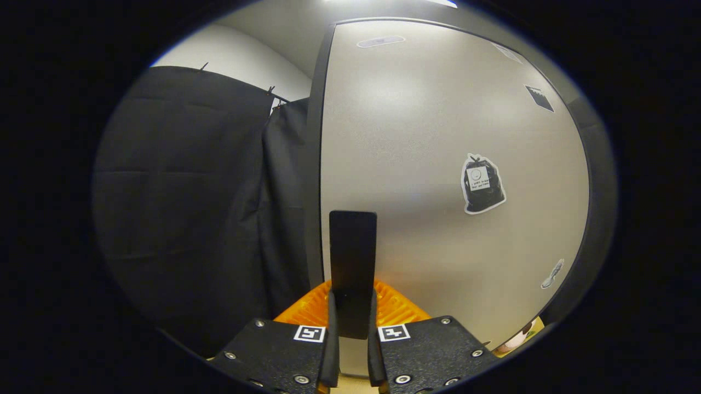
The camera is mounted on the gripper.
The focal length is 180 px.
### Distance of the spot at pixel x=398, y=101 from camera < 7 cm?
nope

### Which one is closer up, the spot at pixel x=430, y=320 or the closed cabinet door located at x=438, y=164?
spot at pixel x=430, y=320

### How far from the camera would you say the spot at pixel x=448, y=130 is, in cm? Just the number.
11.8

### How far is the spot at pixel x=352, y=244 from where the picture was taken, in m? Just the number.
0.112

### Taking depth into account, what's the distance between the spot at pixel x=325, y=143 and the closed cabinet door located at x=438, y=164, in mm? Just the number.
102

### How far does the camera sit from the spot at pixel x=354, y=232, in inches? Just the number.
4.4

